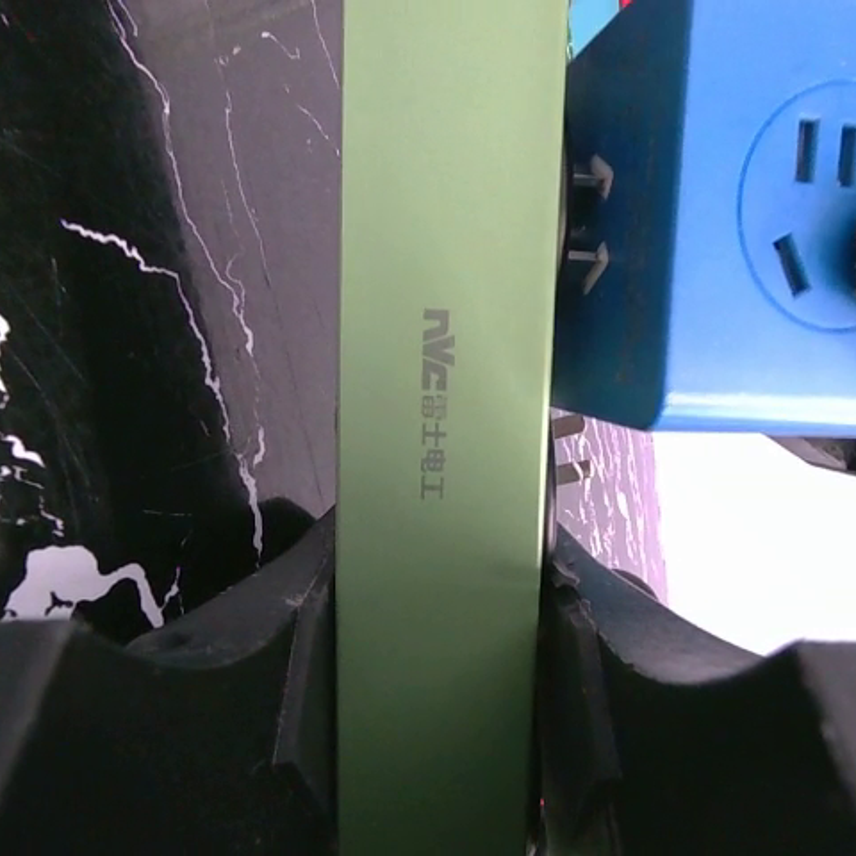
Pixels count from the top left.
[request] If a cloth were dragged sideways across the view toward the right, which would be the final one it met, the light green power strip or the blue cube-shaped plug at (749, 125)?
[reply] the blue cube-shaped plug
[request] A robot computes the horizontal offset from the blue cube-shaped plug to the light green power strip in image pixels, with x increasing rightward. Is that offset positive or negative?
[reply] negative
